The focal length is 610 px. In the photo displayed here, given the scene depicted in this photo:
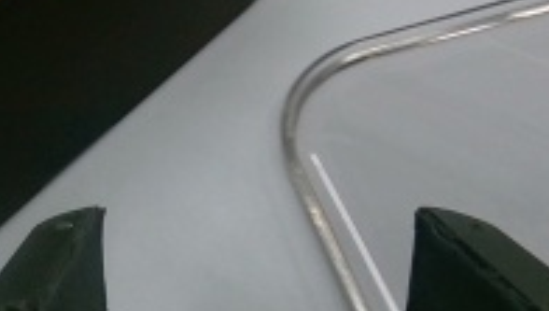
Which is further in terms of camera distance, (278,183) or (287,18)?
(287,18)

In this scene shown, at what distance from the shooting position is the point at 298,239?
169 mm

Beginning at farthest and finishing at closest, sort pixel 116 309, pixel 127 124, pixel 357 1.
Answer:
pixel 357 1 > pixel 127 124 > pixel 116 309

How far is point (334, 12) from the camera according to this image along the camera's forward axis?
22.8 cm

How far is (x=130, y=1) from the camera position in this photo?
0.17m

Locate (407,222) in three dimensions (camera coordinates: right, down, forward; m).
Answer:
(0.036, 0.019, 0.172)

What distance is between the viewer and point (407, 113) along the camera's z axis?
0.20 metres

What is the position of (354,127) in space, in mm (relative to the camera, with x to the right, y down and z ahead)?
(24, -8, 194)

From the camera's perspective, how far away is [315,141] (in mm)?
191

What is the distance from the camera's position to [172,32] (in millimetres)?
196

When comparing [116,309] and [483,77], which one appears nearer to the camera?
[116,309]

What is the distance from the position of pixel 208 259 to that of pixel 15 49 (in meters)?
0.07

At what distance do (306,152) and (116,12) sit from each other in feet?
0.23

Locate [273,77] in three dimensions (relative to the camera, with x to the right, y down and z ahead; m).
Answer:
(-0.001, -0.026, 0.208)

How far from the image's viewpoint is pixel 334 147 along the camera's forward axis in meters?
0.19

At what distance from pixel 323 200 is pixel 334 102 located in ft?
0.12

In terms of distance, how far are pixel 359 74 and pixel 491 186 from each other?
0.186 feet

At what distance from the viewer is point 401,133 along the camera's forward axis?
0.631ft

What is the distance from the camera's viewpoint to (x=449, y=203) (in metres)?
0.18

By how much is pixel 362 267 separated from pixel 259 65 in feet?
0.27

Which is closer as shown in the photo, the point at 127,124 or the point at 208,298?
the point at 208,298

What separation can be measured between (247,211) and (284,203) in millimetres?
11

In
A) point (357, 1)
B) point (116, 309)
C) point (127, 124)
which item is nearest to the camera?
point (116, 309)
